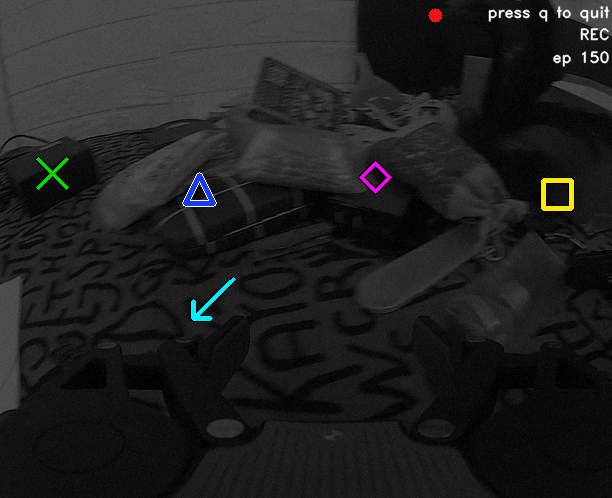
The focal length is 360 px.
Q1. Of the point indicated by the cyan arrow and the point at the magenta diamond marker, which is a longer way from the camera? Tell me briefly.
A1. That would be the point at the magenta diamond marker.

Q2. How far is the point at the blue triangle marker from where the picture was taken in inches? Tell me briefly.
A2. Close to 7.8 in.

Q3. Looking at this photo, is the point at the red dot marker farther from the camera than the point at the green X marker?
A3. Yes

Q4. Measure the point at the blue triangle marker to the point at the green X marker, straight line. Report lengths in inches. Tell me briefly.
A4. Around 6.2 in, point to point.

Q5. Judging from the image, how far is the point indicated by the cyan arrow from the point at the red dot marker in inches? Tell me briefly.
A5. ~19.2 in

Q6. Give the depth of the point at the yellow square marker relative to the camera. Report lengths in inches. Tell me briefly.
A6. The camera is 8.9 in from the point at the yellow square marker.

